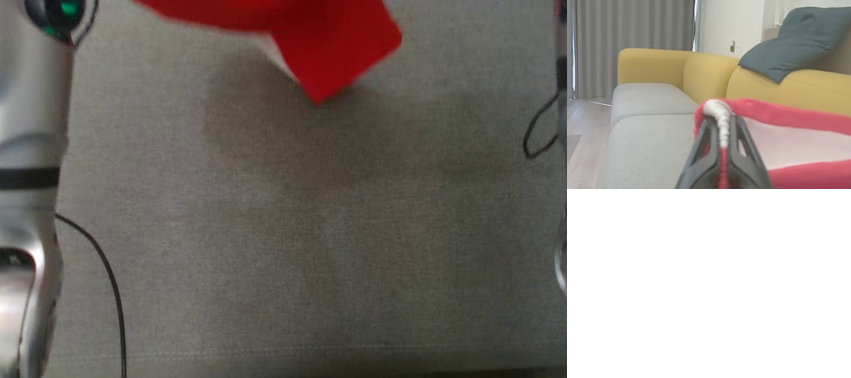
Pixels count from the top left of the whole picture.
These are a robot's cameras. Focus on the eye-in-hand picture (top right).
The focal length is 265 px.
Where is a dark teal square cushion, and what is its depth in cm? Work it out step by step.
Position in the image: (804, 43)
Opposite edges: (763, 76), (837, 7)
Apparent size = sqrt((837 - 763)^2 + (76 - 7)^2) = 101 px
Real size: about 41.6 cm
Distance from the camera = focal length * real size / apparent size = 265 * 41.6 / 101 = 109.1 cm
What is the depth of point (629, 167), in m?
0.82
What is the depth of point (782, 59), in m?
1.07
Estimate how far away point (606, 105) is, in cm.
305.1
